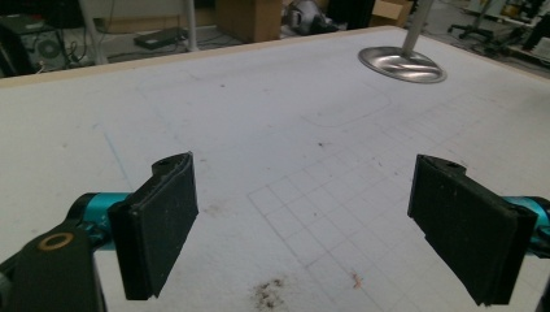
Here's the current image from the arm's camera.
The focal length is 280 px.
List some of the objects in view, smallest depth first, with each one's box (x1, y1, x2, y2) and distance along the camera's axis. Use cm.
black electronic device: [0, 152, 198, 312]; 8.1 cm
black electronic device: [409, 155, 550, 306]; 8.2 cm
round metal stand: [358, 0, 446, 83]; 47.4 cm
black electronic device: [0, 14, 67, 75]; 123.1 cm
black electronic device: [134, 27, 187, 49]; 206.8 cm
black office chair: [448, 0, 494, 42]; 318.0 cm

